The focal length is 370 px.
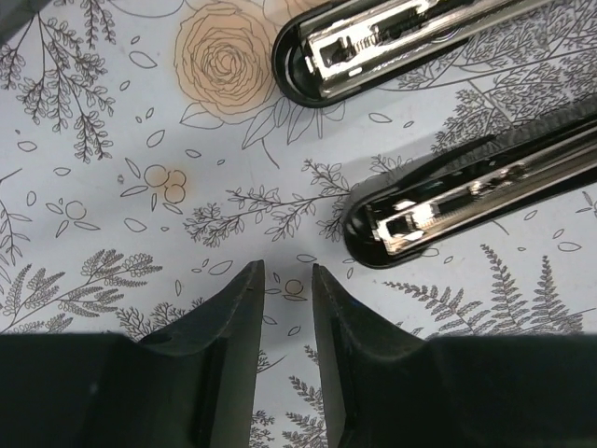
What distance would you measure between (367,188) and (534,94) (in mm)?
71

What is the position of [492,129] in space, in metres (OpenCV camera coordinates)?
(0.077, -0.038, 0.139)

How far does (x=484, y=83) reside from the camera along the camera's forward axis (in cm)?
13.4

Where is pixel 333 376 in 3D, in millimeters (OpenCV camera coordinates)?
(9, 33, 81)

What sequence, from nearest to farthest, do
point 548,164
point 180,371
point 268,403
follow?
point 180,371 → point 548,164 → point 268,403

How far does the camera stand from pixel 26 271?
15.3 centimetres

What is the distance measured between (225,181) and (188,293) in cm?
5.1

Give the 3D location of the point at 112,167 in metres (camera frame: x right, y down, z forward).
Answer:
(-0.070, -0.023, 0.141)

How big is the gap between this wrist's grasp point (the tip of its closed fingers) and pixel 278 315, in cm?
2.4

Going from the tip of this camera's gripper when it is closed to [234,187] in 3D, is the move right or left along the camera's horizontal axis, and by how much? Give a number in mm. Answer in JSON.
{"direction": "left", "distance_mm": 21}

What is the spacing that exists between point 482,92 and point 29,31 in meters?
0.17

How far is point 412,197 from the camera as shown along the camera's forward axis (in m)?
0.12

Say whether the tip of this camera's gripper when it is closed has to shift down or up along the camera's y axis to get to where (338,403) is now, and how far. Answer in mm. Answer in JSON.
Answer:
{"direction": "down", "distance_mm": 18}

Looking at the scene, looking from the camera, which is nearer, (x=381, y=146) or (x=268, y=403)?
(x=381, y=146)

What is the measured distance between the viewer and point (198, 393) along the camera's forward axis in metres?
0.05

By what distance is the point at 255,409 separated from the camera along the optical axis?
0.17m

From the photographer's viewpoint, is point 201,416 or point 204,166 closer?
point 201,416

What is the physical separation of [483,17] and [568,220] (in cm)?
9.2

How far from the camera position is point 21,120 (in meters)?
0.14

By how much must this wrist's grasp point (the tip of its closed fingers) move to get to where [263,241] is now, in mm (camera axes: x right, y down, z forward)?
(-10, -12, 1)

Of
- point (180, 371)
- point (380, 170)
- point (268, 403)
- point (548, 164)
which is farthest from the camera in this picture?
point (268, 403)

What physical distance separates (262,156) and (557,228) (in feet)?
0.41

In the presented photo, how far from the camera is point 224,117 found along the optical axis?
0.14m

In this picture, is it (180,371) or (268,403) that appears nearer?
(180,371)

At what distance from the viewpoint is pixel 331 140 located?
0.14 meters

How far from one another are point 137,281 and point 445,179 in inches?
5.00

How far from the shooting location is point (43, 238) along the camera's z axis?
14.9 cm
